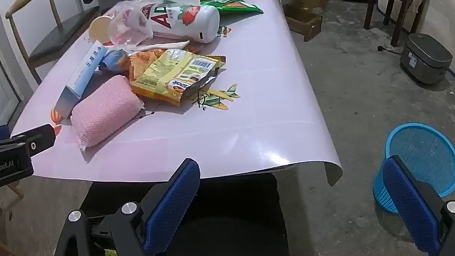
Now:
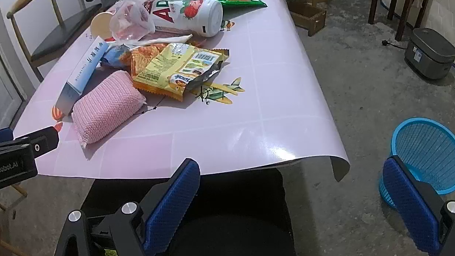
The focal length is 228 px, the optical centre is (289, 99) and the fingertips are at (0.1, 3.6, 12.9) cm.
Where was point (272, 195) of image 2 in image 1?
[266, 199]
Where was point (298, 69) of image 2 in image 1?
[293, 75]
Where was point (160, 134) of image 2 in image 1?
[158, 138]
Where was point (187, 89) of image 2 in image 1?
[184, 94]
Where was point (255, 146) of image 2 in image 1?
[249, 150]
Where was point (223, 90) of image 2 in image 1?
[219, 96]
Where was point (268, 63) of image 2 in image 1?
[262, 69]
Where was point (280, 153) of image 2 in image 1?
[274, 157]
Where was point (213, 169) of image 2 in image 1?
[210, 174]
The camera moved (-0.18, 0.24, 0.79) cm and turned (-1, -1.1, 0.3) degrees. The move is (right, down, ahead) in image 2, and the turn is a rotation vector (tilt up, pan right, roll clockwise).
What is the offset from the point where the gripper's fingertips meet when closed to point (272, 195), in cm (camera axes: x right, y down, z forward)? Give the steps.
Same point in image 1: (266, 199)
Lens distortion: small
Without the rotation = (266, 199) rotated by (1, 1.1, -0.3) degrees = (271, 194)
Parallax in x = 271 - 272 = -1 px, too small to triangulate
Estimated depth ~ 28.2 cm
Right of the camera ~ -2.2 cm
Down from the camera ~ 12.8 cm
From the fingertips = (right, down, depth) - fingertips = (-2.2, 12.8, 28.2) - (0.1, 3.6, 12.9) = (-2.3, 9.2, 15.3) cm
Between the fingers? no
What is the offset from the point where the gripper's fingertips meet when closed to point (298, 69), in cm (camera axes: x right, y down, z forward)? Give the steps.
Same point in image 1: (293, 75)
Lens distortion: small
Without the rotation = (293, 75) rotated by (1, 1.1, -0.3) degrees = (297, 71)
Parallax in y = 71 - 69 = 2 px, too small to triangulate
Estimated depth ~ 31.0 cm
Right of the camera = (x - centre x) * depth / focal length = (298 - 289) * 31.0 / 228 = 1.2 cm
Down from the camera = (y - centre y) * depth / focal length = (69 - 99) * 31.0 / 228 = -4.1 cm
From the fingertips = (right, down, depth) - fingertips = (1.2, -4.1, 31.0) - (0.1, 3.6, 12.9) = (1.1, -7.7, 18.1) cm
Between the fingers? no
